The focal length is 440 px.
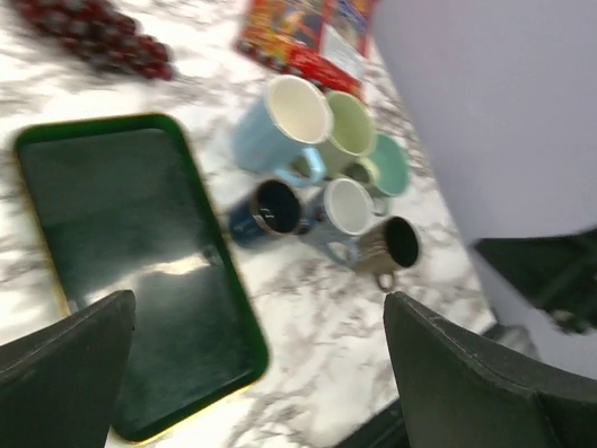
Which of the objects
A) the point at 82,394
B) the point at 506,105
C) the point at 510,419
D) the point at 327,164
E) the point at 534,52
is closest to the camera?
the point at 510,419

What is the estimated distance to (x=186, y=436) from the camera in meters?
0.422

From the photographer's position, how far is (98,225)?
0.437m

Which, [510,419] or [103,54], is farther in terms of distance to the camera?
[103,54]

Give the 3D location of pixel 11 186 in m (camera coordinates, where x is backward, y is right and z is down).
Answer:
(-0.404, -0.271, -0.035)

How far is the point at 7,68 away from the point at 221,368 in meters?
0.377

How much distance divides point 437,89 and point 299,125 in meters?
0.382

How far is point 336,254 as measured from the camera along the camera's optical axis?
1.972ft

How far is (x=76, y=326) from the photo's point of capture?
0.105 meters

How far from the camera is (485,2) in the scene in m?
0.697

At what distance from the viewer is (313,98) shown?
0.511 m

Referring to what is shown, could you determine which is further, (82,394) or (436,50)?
(436,50)

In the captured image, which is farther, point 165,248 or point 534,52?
point 534,52

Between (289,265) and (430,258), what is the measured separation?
269 millimetres

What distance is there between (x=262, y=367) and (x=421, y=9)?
649 mm

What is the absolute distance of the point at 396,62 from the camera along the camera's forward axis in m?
0.830

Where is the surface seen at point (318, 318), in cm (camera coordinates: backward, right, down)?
(-55.4, 2.5, 12.0)

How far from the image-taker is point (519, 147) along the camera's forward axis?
70.8 centimetres

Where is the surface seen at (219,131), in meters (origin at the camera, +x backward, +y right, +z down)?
(-0.558, -0.100, -0.116)

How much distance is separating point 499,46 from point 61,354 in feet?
2.498

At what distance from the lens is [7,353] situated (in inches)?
3.43

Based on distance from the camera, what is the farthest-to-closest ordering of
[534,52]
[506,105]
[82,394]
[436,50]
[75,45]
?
[436,50]
[506,105]
[534,52]
[75,45]
[82,394]

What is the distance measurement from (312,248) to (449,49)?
0.432 metres
